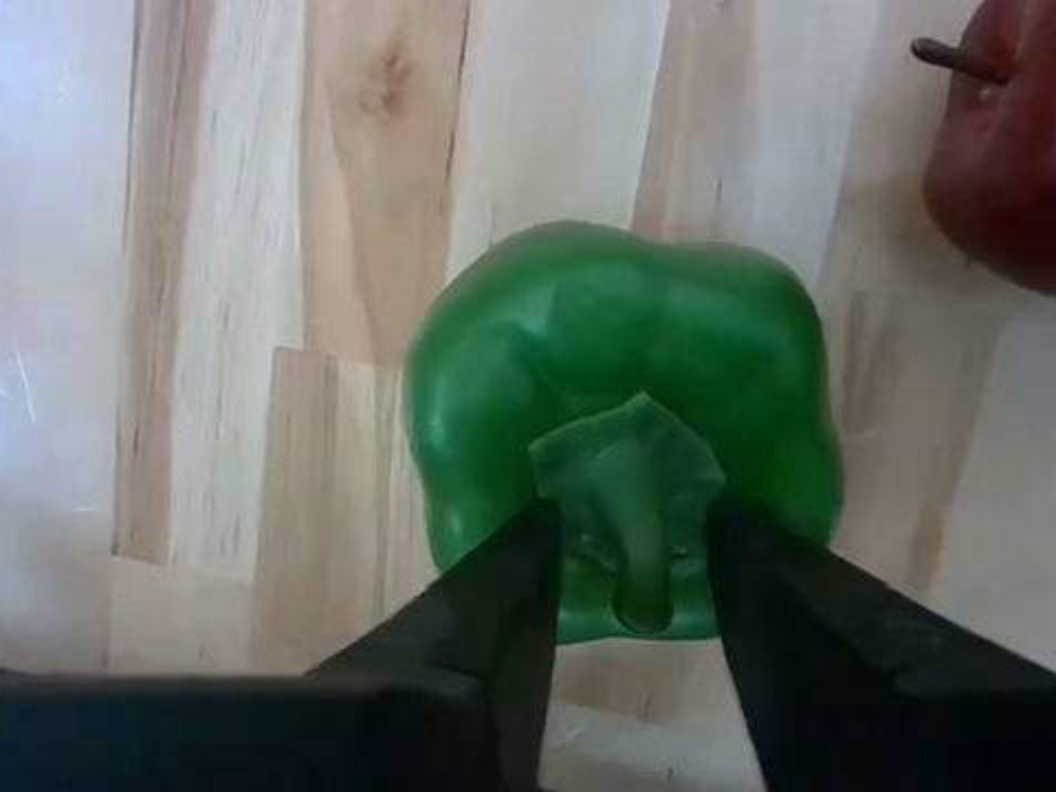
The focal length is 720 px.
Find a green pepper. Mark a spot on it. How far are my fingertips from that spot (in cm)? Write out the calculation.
Where the fingertips would meet: at (637, 527), depth ≈ 11.0 cm
Green pepper: at (617, 394), depth ≈ 10.4 cm
Ahead = object depth - fingertip depth = 10.4 - 11.0 = -0.6 cm
Right of the fingertips ≈ -0.4 cm
Down from the fingertips ≈ -2.0 cm
Distance = sqrt(ahead^2 + right^2 + down^2) = sqrt((-0.6)^2 + (-0.4)^2 + (-2.0)^2) = 2.1 cm
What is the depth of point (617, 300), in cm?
10.0
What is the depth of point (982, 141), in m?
0.125
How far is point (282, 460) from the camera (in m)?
0.193
